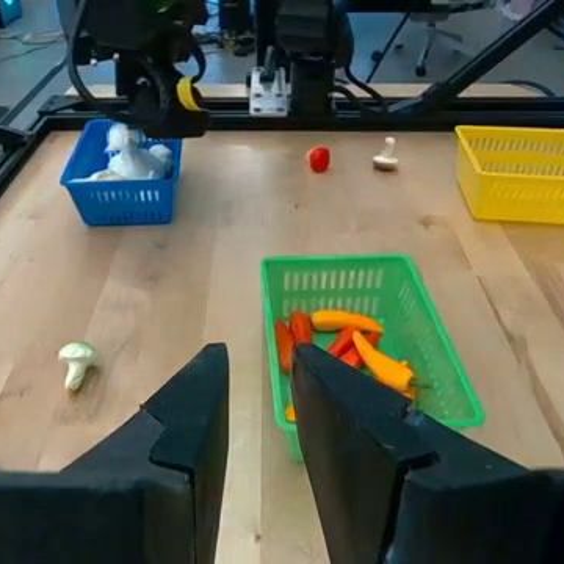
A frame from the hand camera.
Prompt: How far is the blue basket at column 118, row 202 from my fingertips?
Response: 0.416 meters

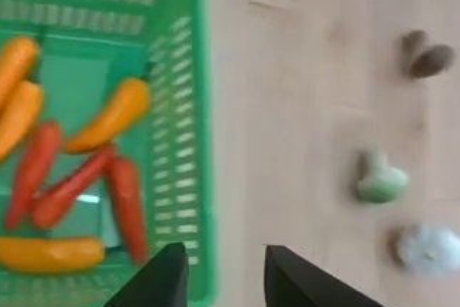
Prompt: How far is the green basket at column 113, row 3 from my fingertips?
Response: 0.161 meters

